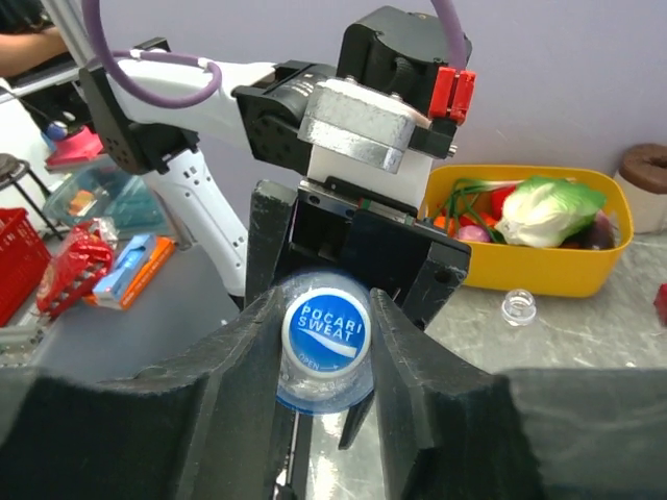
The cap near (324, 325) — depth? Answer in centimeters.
13.4 cm
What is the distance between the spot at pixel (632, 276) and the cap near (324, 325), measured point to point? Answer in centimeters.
70.3 cm
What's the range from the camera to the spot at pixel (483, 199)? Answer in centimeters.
76.8 cm
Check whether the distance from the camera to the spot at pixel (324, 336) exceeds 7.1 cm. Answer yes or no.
Yes
